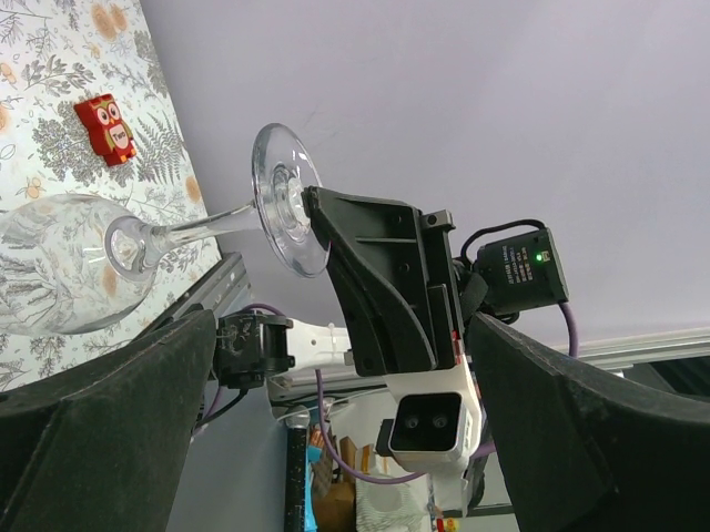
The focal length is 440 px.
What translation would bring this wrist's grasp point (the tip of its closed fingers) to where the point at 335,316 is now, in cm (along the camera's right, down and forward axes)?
(-1.9, 7.0, 68.2)

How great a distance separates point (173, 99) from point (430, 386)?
63.0 cm

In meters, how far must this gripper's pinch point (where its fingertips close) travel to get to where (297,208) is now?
0.068

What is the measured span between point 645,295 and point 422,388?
657mm

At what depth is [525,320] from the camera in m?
0.806

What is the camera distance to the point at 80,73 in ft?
1.519

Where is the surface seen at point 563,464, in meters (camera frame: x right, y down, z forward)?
(0.043, 0.039, 0.086)

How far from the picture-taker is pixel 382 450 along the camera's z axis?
0.267 m

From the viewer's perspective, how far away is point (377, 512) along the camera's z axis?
6.643 feet

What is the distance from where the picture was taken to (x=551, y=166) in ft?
2.182

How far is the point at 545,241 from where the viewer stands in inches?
11.92

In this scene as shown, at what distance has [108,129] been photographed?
46.5 centimetres

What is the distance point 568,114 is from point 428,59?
0.719 feet

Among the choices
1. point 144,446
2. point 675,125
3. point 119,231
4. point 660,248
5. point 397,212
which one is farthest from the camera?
point 660,248

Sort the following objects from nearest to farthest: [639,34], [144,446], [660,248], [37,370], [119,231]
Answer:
1. [144,446]
2. [119,231]
3. [37,370]
4. [639,34]
5. [660,248]

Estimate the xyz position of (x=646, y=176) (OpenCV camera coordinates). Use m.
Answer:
(0.454, -0.141, 0.651)

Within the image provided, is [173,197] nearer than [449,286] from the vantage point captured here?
No

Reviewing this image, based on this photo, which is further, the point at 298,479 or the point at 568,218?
the point at 298,479

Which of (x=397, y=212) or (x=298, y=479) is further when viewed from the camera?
(x=298, y=479)

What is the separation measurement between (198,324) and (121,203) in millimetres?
431

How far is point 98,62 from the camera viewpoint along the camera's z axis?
1.619 feet

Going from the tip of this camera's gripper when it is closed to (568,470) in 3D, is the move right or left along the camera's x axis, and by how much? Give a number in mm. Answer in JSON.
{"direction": "right", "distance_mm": 45}

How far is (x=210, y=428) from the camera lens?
0.603 m

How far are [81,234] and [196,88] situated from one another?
1.804 ft

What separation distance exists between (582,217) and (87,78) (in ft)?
2.336

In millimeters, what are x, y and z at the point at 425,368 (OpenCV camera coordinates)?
(45, 56, 247)

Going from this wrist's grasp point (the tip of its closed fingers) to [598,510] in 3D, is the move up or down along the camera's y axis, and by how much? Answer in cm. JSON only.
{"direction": "down", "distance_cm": 2.4}
